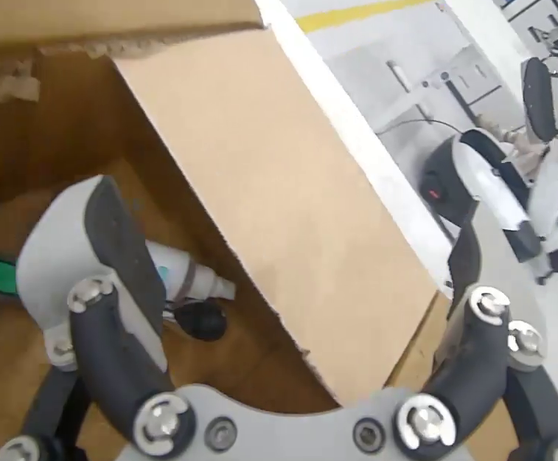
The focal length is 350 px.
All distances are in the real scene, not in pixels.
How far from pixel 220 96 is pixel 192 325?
0.180 m

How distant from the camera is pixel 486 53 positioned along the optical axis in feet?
3.705

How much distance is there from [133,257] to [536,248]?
1990 millimetres

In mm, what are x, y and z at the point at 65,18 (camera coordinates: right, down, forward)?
(-97, -95, 149)

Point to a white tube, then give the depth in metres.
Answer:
(185, 274), 0.276 metres

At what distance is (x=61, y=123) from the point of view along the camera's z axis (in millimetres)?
208

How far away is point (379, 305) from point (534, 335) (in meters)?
0.137

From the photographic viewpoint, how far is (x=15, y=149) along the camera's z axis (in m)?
0.203

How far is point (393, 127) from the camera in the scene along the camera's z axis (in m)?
1.873

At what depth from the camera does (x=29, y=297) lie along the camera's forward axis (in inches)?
3.27

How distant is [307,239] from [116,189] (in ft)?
0.384

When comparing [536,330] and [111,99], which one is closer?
[536,330]

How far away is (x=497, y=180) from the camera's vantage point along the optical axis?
1.635 m

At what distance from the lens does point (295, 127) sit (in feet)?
0.732

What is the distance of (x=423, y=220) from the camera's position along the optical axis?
0.571 meters

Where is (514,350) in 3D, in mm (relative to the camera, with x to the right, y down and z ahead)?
(53, 27, 79)

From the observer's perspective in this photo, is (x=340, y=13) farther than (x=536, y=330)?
Yes

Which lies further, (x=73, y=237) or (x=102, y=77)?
(x=102, y=77)
